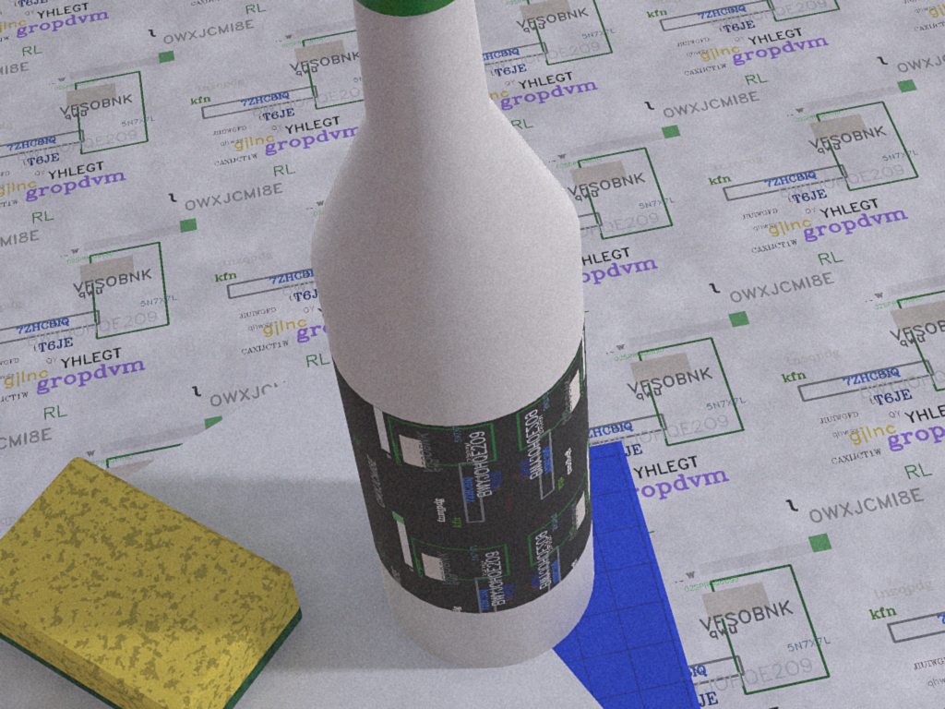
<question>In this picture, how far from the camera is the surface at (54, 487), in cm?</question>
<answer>65.2 cm</answer>
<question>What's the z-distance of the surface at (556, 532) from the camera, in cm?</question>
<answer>57.7 cm</answer>
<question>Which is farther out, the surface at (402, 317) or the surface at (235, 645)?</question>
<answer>the surface at (235, 645)</answer>
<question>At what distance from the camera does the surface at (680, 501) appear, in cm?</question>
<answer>142.6 cm</answer>
